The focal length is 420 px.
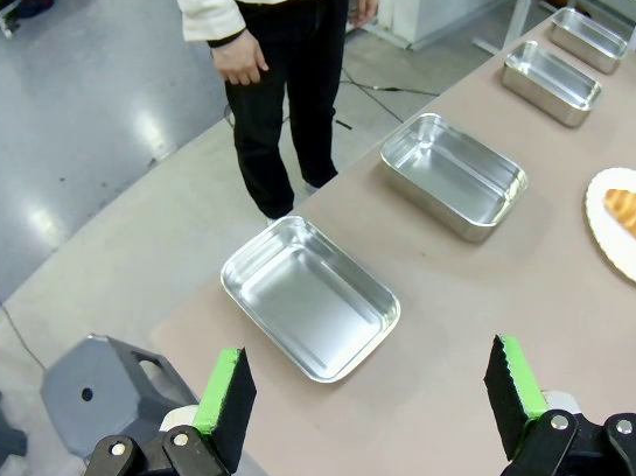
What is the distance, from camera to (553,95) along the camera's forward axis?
24.18 inches

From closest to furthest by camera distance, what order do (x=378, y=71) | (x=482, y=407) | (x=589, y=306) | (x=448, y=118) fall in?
(x=482, y=407) → (x=589, y=306) → (x=448, y=118) → (x=378, y=71)

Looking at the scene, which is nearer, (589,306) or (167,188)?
(589,306)

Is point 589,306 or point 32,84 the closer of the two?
point 589,306

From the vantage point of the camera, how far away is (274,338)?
43.5 centimetres

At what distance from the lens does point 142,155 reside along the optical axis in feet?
6.178

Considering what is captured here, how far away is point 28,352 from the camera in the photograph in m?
1.414

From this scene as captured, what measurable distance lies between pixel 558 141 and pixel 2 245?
2228 mm

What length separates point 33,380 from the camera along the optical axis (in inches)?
53.38

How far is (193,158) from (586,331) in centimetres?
173.3

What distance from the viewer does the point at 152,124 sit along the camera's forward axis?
78.06 inches

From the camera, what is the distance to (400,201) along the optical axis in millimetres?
572

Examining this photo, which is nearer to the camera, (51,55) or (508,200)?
(508,200)

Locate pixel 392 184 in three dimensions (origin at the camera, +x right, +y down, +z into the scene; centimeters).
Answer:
(10.2, -7.3, 57.0)

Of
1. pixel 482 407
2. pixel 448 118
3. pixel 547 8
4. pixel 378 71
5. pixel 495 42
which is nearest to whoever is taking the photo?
pixel 482 407

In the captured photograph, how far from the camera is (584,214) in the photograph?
1.814 feet

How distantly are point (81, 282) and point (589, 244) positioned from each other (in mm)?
1736

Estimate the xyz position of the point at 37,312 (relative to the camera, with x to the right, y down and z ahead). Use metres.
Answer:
(-1.192, 0.308, 1.506)

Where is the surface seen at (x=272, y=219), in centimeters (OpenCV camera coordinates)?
(-17.9, -7.1, 165.4)

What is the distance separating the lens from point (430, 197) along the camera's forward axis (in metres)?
0.519

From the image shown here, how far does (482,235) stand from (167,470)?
49.4 centimetres

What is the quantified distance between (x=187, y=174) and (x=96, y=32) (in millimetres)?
1773

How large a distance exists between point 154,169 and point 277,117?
940 millimetres
